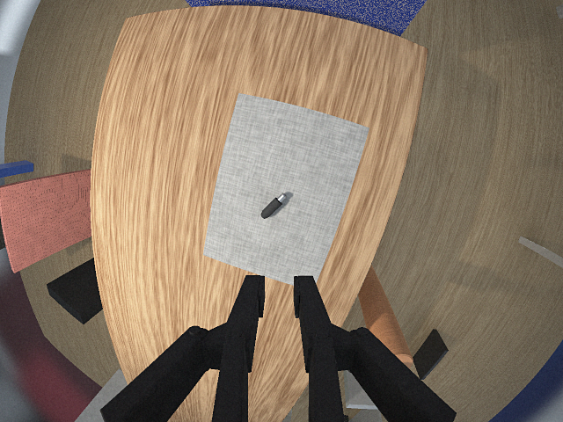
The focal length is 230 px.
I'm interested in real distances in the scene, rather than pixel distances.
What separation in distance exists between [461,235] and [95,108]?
2.731m

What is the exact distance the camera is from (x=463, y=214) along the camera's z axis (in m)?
1.115

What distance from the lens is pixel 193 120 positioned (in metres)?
0.357

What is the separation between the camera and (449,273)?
121.1 cm

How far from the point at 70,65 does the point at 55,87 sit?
1.025 feet

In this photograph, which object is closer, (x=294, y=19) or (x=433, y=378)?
(x=294, y=19)

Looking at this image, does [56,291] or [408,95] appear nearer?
[408,95]

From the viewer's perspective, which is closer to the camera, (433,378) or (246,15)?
(246,15)

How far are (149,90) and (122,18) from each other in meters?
1.784

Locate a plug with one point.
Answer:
[273, 206]

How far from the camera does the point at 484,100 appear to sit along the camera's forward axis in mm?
927

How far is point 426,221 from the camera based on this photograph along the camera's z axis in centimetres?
116.2

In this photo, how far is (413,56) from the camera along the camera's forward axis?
0.281 metres

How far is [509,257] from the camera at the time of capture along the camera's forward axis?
1111 millimetres

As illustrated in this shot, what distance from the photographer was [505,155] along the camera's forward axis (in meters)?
0.975

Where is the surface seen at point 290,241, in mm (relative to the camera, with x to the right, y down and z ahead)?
(15, 50, 383)

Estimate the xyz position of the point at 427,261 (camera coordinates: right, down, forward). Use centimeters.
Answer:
(89.3, 31.0, 121.5)

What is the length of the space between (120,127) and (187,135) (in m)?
0.174
